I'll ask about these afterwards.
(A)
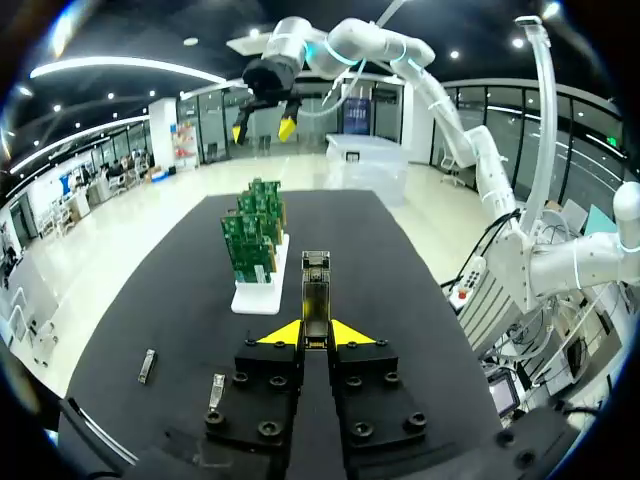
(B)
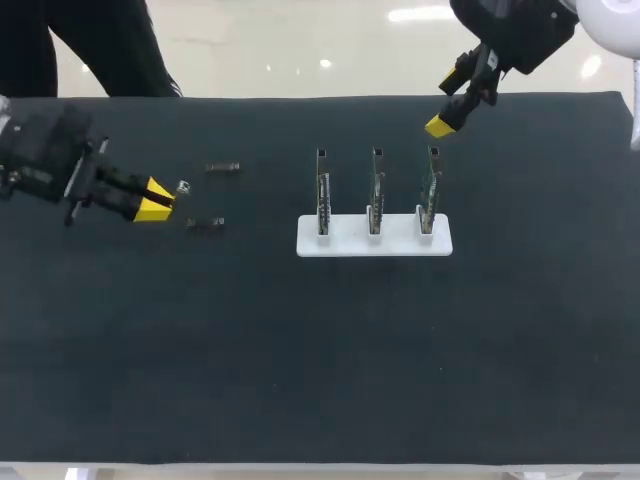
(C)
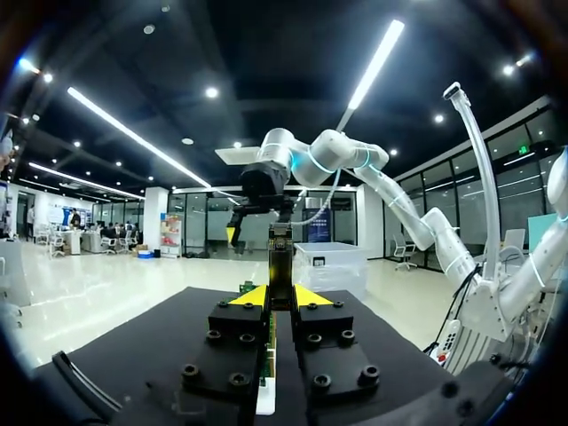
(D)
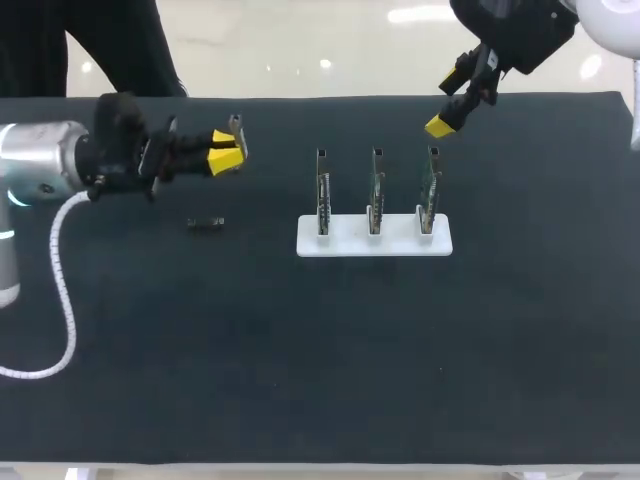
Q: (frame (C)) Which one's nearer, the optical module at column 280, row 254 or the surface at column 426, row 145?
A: optical module at column 280, row 254
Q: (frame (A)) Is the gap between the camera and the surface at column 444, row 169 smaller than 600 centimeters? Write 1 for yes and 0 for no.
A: 1
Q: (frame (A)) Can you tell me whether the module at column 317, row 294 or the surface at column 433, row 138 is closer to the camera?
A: module at column 317, row 294
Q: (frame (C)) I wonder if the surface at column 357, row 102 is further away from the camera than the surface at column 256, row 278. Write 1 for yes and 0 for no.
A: 0
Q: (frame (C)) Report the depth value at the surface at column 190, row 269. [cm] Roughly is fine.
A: 404
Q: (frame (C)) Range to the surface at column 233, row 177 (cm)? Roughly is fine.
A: 523
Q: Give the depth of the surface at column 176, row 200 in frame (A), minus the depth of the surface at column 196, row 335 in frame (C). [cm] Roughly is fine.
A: 267
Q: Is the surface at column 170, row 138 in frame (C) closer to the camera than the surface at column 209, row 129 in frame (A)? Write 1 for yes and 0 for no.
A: 1
